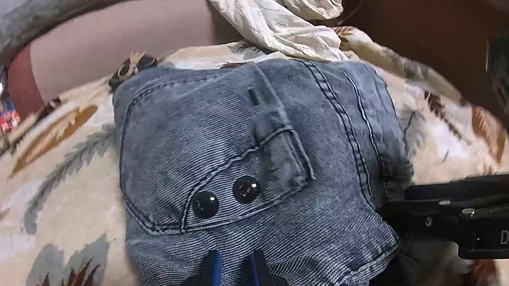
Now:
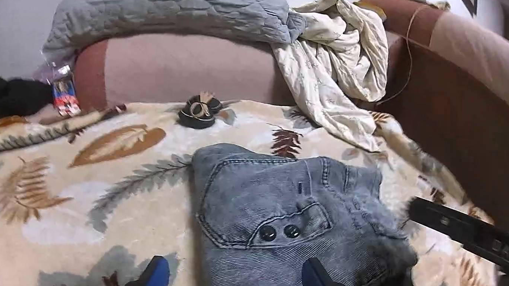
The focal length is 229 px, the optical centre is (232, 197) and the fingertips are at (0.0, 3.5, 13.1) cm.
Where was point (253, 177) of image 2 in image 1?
[171, 110]
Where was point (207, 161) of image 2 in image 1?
[119, 105]
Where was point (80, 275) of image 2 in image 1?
out of view
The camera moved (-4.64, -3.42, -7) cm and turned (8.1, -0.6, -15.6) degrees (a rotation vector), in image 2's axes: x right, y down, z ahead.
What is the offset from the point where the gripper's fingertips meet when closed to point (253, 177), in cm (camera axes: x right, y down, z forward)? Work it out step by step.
Same point in image 1: (171, 110)
Lens distortion: small
With the camera's turn undone = (171, 110) rotated by (-8.1, 0.6, 15.6) degrees = (196, 133)
Parallax in x = 196 - 253 = -57 px
Pixels from centre = 196 - 232 = -36 px
Depth = (focal length × move right - pixels from centre × move ahead) / parallax = (229 × (-4.64) - (-36) × (-7)) / (-57) = (-1062.56 - 252) / (-57) = -1314.56 / (-57) = 23.1 cm
Right of the camera = (x - centre x) × depth / focal length = (253 - 232) × 23.1 / 229 = 2.1 cm
Down from the camera = (y - centre y) × depth / focal length = (177 - 197) × 23.1 / 229 = -2.0 cm
From the fingertips = (right, down, depth) - fingertips = (2.1, -2.0, 23.1) - (0.0, 3.5, 13.1) = (2.1, -5.5, 10.0) cm
Would the fingertips close on that exact spot? no
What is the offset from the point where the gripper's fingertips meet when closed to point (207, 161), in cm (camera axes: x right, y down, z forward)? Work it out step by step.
Same point in image 1: (119, 105)
Lens distortion: too large to triangulate
Depth ≈ 26.4 cm
Right of the camera = (x - centre x) × depth / focal length = (207 - 232) × 26.4 / 229 = -2.9 cm
Down from the camera = (y - centre y) × depth / focal length = (161 - 197) × 26.4 / 229 = -4.2 cm
From the fingertips = (right, down, depth) - fingertips = (-2.9, -4.2, 26.4) - (0.0, 3.5, 13.1) = (-2.9, -7.7, 13.3) cm
Would the fingertips close on that exact spot? no
